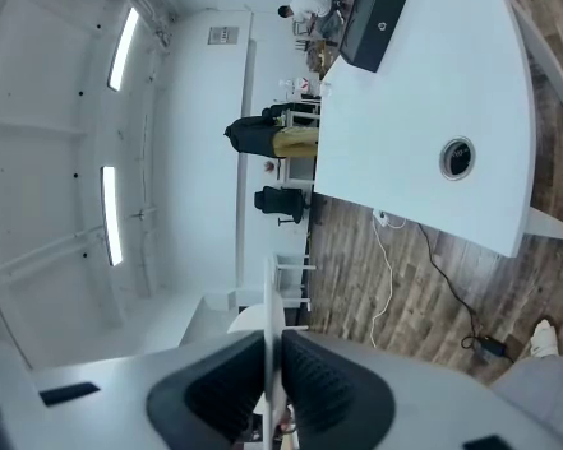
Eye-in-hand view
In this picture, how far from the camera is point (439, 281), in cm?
roughly 89.6cm
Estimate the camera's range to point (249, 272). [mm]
roughly 3548mm
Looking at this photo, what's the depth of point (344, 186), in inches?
roughly 25.0in
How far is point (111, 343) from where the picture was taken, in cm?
roughly 189.7cm
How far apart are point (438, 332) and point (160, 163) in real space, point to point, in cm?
roughly 401.8cm
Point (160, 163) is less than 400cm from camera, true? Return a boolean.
true
